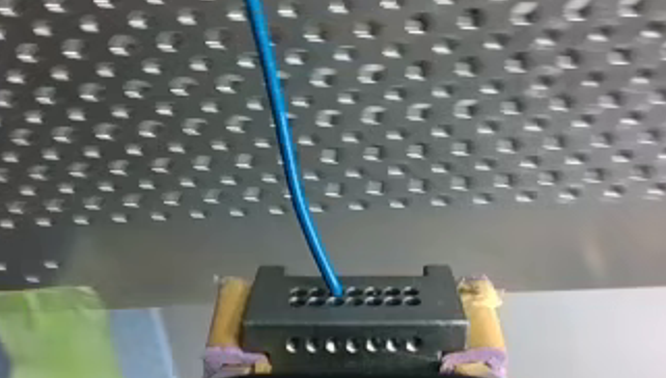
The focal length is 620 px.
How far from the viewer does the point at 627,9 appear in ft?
0.78

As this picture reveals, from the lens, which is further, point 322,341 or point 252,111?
point 252,111

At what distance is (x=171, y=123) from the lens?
0.28 m

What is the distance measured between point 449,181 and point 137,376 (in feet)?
0.72

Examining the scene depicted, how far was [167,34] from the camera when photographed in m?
0.26

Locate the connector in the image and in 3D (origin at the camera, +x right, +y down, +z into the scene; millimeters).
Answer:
(353, 308), at (4, 20, 106)

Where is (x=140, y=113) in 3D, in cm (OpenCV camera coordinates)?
(-8.5, -3.3, 27.8)

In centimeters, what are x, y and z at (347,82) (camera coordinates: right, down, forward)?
(0.6, -4.5, 26.4)

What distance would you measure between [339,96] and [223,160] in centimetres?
6.4

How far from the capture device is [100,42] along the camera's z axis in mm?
258

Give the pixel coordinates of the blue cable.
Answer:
(274, 100)

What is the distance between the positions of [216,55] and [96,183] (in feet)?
0.31

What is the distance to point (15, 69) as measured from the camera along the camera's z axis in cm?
26.8

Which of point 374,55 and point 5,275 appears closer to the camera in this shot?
point 374,55

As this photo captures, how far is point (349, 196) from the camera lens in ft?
0.99

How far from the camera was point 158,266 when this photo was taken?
0.34 metres

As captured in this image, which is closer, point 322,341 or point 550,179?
point 322,341

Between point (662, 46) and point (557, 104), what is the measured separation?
45 mm

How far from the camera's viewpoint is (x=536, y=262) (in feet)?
1.06
